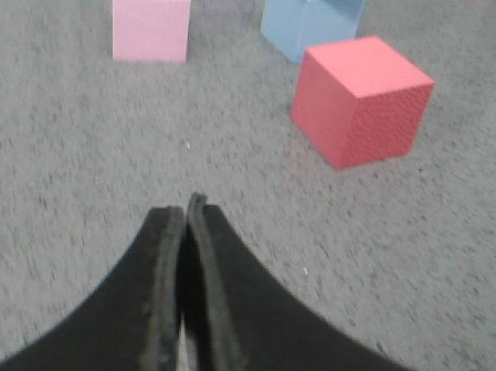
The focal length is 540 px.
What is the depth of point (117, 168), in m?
0.353
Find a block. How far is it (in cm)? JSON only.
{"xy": [360, 102], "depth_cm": 33.3}
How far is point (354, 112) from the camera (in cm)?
33.6
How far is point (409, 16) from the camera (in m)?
0.560
